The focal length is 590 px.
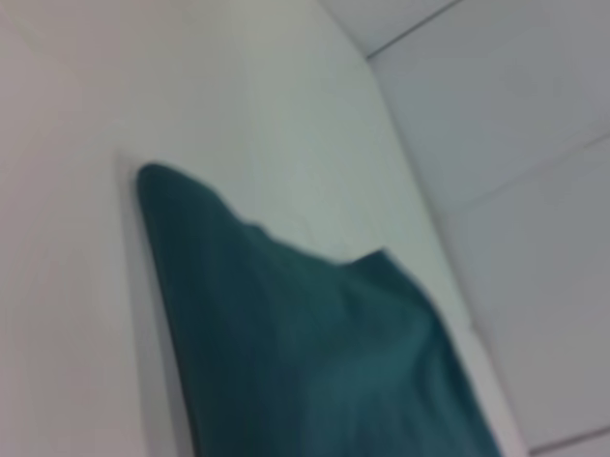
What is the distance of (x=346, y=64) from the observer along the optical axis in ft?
3.174

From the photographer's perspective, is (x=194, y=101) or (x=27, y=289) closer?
(x=27, y=289)

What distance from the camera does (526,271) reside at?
85.8 cm

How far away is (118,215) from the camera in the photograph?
0.304 metres

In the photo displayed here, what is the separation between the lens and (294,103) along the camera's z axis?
2.112 ft

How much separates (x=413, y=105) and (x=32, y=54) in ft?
2.741

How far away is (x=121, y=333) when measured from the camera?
0.267m

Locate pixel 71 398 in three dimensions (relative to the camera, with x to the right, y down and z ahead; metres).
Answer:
(-0.091, 0.066, 0.229)

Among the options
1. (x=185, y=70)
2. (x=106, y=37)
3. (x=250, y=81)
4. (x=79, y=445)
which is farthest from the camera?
(x=250, y=81)

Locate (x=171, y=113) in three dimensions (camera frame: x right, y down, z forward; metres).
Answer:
(-0.091, -0.079, 0.403)

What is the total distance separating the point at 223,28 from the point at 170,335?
365mm

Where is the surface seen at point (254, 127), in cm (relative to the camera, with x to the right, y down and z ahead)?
(-4.4, -8.9, 51.8)

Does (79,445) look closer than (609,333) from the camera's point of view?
Yes

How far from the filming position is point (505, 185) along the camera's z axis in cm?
91.7

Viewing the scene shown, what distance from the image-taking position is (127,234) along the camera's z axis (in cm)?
30.3

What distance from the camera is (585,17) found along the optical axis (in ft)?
3.018

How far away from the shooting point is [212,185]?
1.324ft

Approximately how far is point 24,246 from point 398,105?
0.913 meters

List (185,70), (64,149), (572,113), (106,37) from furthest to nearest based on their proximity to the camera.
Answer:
1. (572,113)
2. (185,70)
3. (106,37)
4. (64,149)

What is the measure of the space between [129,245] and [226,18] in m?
0.359

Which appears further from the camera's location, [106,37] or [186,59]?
[186,59]

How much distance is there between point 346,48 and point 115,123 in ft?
2.443

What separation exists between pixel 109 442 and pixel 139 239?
110 millimetres
